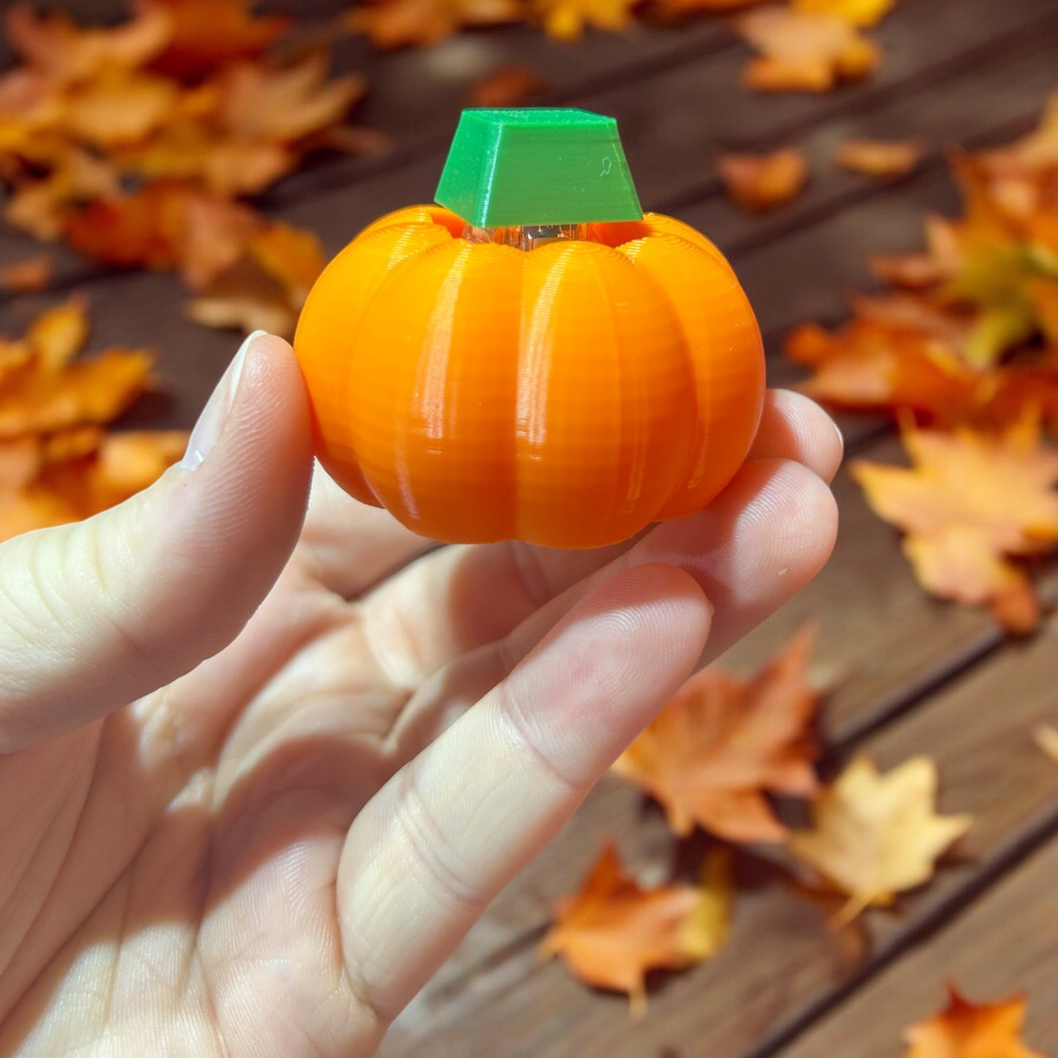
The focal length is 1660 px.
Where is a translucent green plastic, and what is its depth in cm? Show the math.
Position in the image: (537, 168)
Endpoints: (446, 164), (630, 173)
Size in the image = sqrt((630 - 446)**2 + (173 - 164)**2) = 184 px
True size ~ 1.9 cm
Distance = focal length * true size / size in the image = 1660 * 1.9 / 184 = 17.1 cm
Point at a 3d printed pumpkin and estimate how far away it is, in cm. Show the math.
Position in the image: (534, 347)
Endpoints: (299, 332), (762, 366)
Size in the image = sqrt((762 - 299)**2 + (366 - 332)**2) = 464 px
True size ~ 4.7 cm
Distance = focal length * true size / size in the image = 1660 * 4.7 / 464 = 16.8 cm
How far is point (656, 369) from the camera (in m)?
0.168
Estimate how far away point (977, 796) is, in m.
0.234
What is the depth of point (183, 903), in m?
0.192
